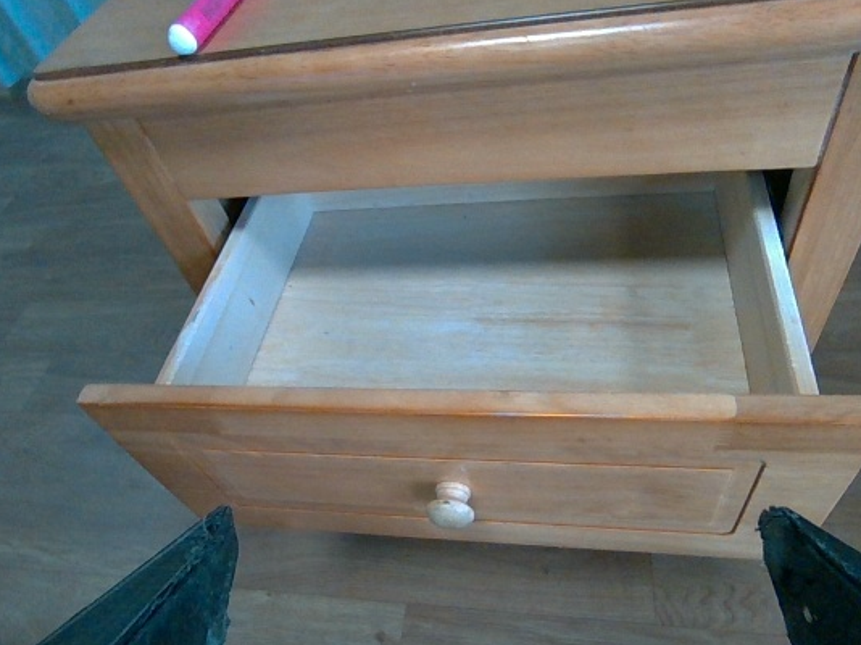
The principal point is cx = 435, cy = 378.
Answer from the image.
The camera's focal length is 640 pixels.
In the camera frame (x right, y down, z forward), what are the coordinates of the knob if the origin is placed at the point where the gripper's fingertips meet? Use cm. (0.0, 4.0, 21.9)
